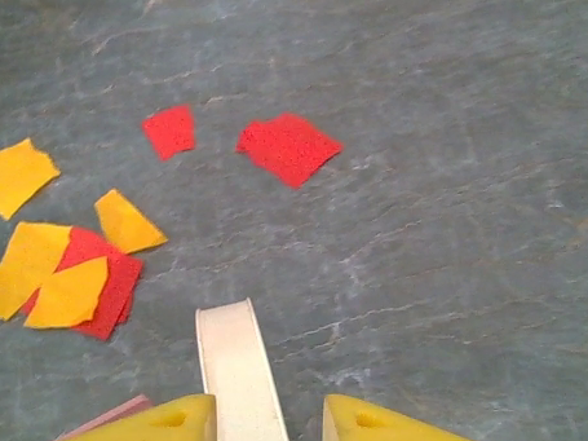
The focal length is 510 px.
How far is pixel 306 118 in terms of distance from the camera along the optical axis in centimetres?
39.5

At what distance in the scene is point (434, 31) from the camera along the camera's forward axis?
438 mm

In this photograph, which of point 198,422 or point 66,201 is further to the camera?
point 66,201

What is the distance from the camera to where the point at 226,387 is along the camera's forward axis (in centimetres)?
16.1

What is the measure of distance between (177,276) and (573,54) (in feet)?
1.16

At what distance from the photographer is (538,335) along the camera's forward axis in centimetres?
29.5

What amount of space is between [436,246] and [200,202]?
164 mm

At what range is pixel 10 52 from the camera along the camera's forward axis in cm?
46.9

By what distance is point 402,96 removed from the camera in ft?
1.31

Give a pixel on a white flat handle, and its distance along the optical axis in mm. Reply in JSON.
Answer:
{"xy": [234, 361], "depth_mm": 166}

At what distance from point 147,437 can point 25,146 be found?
393mm

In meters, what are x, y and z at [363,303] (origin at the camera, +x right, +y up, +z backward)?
(0.043, -0.051, -0.313)

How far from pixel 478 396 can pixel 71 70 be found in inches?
16.42

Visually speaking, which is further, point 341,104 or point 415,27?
point 415,27

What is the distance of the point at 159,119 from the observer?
1.337 feet

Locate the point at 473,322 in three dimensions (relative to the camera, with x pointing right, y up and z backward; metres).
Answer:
(0.106, -0.060, -0.302)

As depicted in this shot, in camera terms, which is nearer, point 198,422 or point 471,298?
point 198,422

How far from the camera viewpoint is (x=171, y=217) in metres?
0.36
